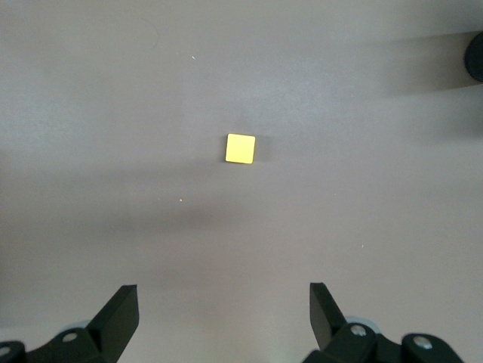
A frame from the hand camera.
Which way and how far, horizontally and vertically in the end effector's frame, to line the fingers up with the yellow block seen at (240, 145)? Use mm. 9 to the right; 84 up
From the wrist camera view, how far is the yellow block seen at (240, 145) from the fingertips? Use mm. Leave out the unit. 385
